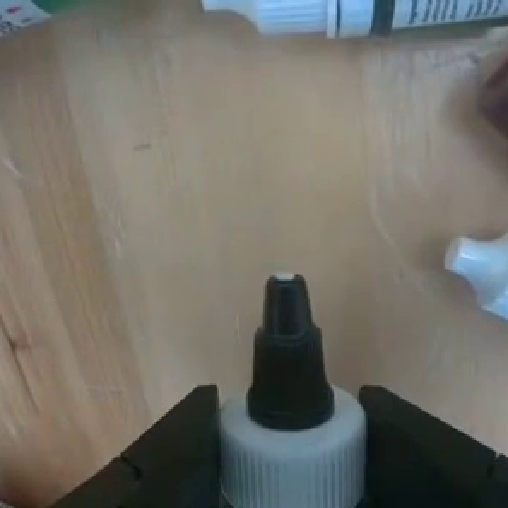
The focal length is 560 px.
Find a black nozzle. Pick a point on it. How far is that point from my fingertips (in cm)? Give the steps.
Where the fingertips would meet: pixel (289, 405), depth: about 10.9 cm
Black nozzle: pixel (289, 399), depth: about 8.9 cm
Ahead = object depth - fingertip depth = 8.9 - 10.9 = -2.0 cm
Right of the fingertips: about -0.2 cm
Down from the fingertips: about -0.4 cm
Total distance = sqrt(ahead^2 + right^2 + down^2) = sqrt((-2.0)^2 + (-0.2)^2 + (-0.4)^2) = 2.0 cm
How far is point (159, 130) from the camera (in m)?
0.10
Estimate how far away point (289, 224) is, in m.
0.10
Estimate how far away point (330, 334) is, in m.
0.11
